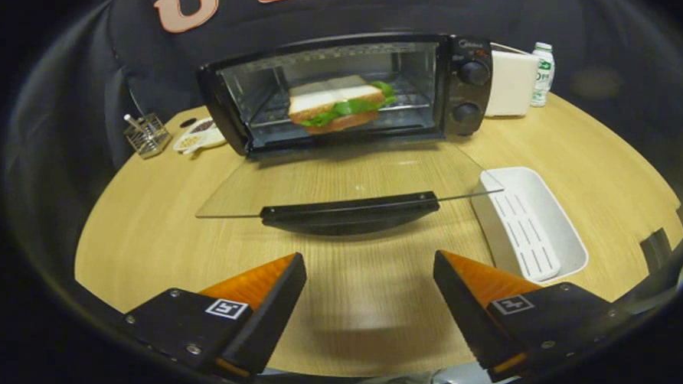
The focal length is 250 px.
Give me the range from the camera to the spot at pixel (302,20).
about 58.8 centimetres

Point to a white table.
can't see any white table

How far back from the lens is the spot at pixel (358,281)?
about 21.5 centimetres

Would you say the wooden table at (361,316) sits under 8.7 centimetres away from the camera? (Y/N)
N

